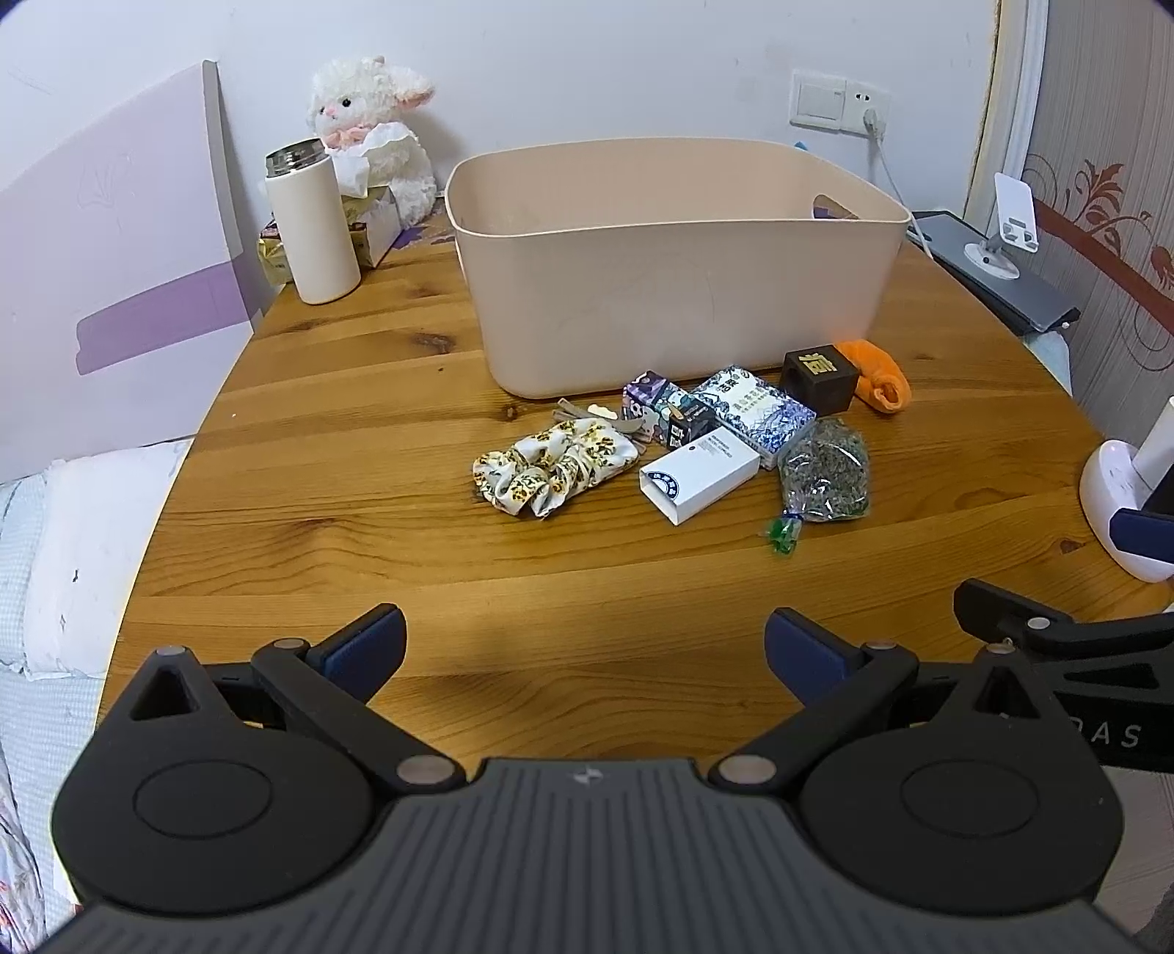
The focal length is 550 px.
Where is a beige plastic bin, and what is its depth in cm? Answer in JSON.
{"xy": [609, 260], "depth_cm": 25.8}
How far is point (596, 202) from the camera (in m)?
0.413
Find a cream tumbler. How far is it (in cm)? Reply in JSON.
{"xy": [299, 173], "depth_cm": 35.5}
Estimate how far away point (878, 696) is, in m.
0.074
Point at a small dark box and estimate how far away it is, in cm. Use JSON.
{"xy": [817, 376], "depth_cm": 29.8}
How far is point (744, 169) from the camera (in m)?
0.409
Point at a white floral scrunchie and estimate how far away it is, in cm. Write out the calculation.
Pixel: (552, 465)
Opposite edges: (542, 431), (570, 498)
Apparent size = sqrt((570 - 542)^2 + (498 - 431)^2) = 73 px
Physical size: about 3.8 cm
Depth = focal length * physical size / apparent size = 550 * 3.8 / 73 = 28.6 cm
